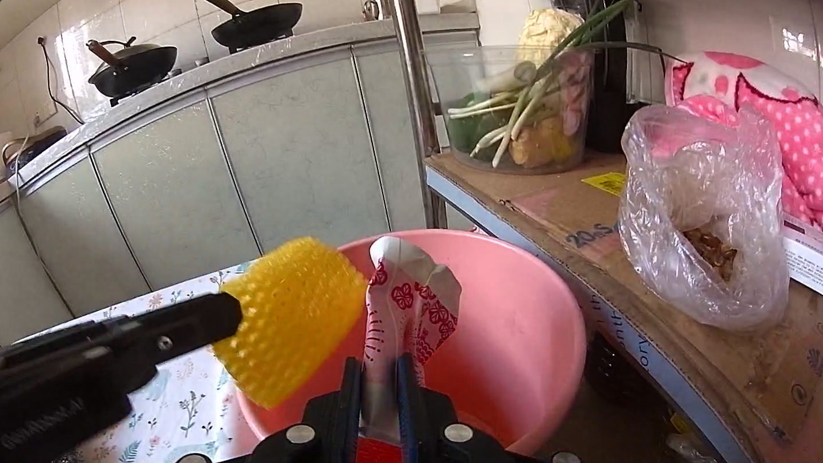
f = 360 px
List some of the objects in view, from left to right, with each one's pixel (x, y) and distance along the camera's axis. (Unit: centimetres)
- black frying pan: [133, 68], 76.5 cm
- clear plastic vegetable bin: [506, 109], 34.8 cm
- cauliflower: [543, 29], 29.4 cm

